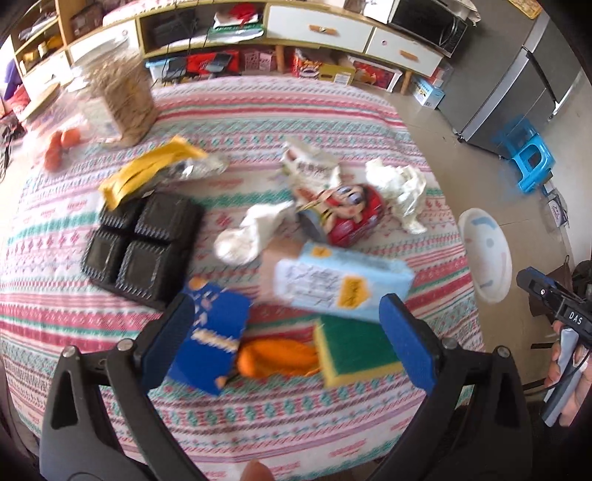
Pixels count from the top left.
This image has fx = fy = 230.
Depth to the spot at pixel column 422, row 217, please.
=> It's about 27.0 centimetres away.
Depth to the spot at pixel column 325, row 333, please.
=> It's about 16.5 centimetres away.
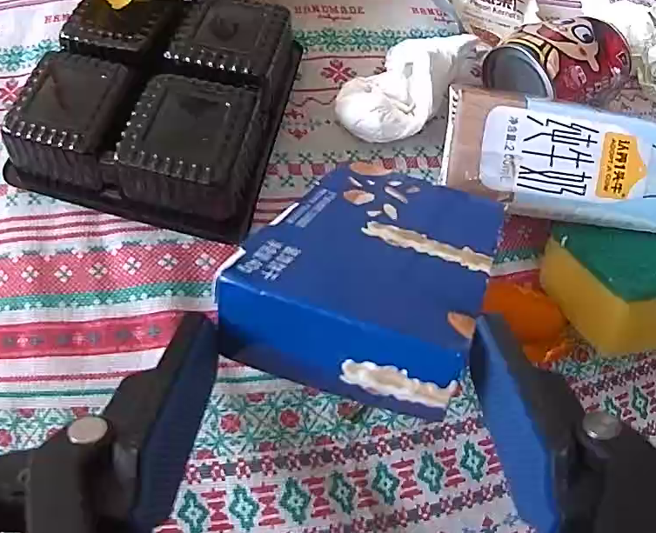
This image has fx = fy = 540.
Depth to the spot at pixel column 113, row 321, please.
=> It's about 18.8 centimetres away.
Depth to the spot at pixel column 231, row 479, please.
=> It's about 17.3 centimetres away.
